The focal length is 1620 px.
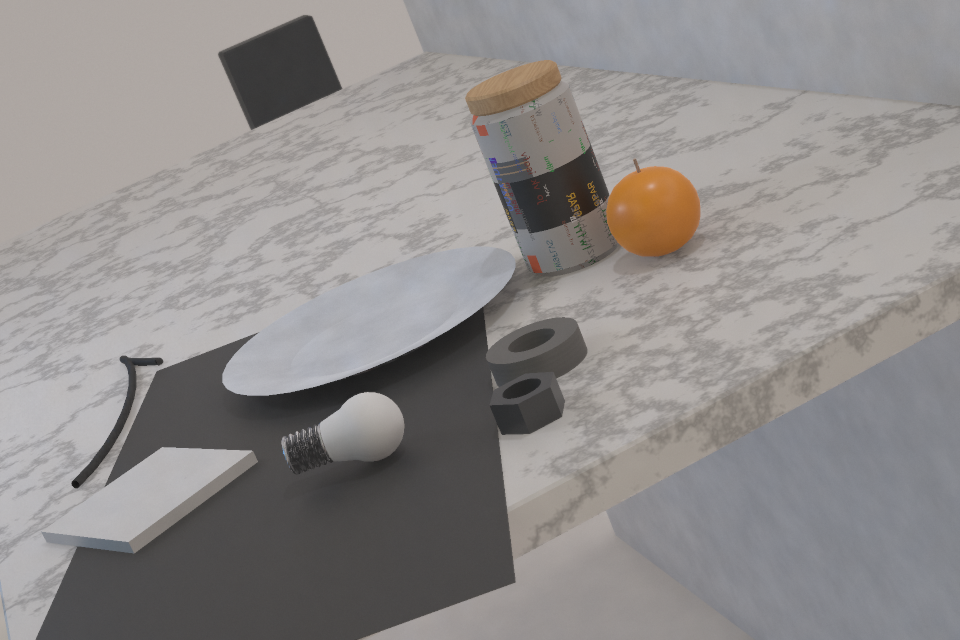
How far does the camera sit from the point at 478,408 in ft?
3.319

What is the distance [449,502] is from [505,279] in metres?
0.313

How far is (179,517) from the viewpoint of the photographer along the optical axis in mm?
1028

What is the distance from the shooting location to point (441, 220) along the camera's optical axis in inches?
58.16

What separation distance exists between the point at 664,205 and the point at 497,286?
0.140 m

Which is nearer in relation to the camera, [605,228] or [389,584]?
[389,584]

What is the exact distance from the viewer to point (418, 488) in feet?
3.057

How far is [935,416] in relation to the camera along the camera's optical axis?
1474 mm

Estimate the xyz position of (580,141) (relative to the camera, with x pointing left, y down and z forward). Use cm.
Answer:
(-7.3, -13.0, 117.4)

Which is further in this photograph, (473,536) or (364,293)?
(364,293)

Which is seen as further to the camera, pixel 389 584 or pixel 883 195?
pixel 883 195

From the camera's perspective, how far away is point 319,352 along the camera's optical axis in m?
1.230

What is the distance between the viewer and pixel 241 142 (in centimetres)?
230.6

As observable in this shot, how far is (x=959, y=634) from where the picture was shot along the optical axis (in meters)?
1.642

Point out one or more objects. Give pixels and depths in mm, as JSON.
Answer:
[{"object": "nut", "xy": [527, 403], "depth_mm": 941}, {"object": "tile", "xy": [149, 498], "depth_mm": 1060}]

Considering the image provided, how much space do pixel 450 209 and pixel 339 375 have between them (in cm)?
40.3

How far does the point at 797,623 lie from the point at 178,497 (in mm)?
1232

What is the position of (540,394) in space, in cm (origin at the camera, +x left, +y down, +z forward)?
(-3.5, 4.3, 94.3)
